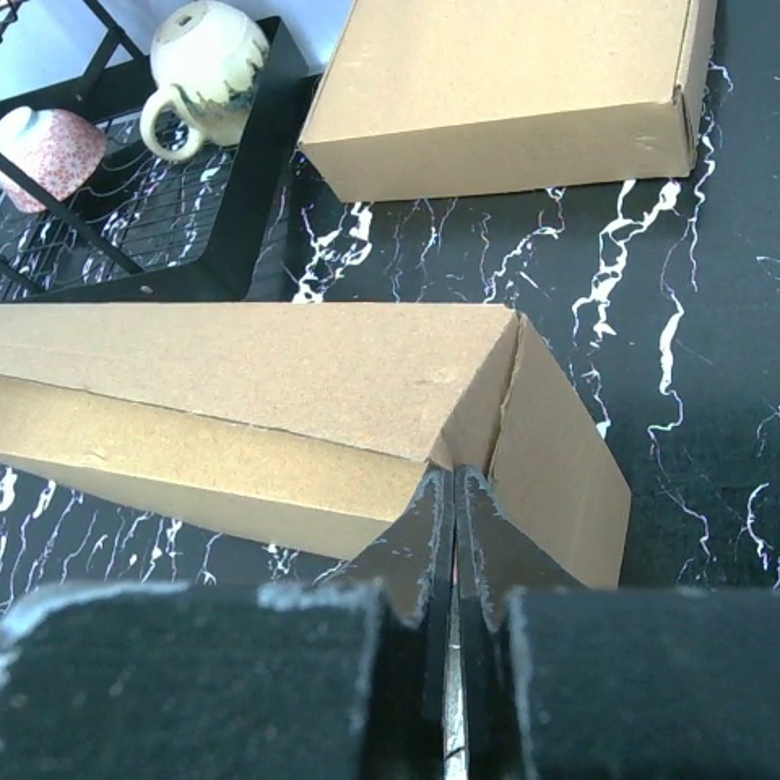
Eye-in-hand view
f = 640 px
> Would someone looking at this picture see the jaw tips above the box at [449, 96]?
No.
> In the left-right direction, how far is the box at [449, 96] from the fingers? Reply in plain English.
To line the gripper up with the box at [449, 96], it needs to move 5 mm left.
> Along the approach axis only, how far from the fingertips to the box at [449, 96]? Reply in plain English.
Along the tool axis, the box at [449, 96] sits beyond the tool tip by 322 mm.
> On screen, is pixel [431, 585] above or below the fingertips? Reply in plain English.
In the picture, pixel [431, 585] is below the fingertips.
